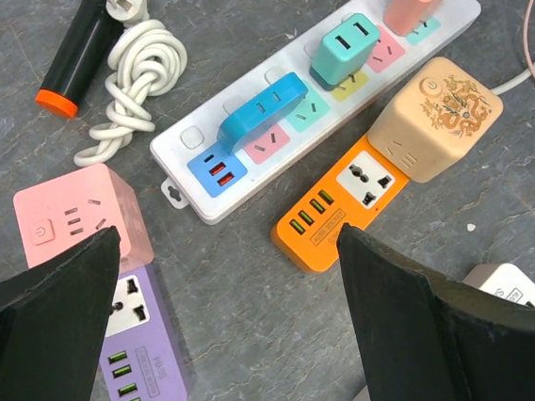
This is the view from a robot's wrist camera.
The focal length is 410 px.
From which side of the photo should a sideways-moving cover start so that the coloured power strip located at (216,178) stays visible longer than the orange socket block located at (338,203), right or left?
Right.
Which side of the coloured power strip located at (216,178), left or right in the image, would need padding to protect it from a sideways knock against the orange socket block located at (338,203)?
Right.
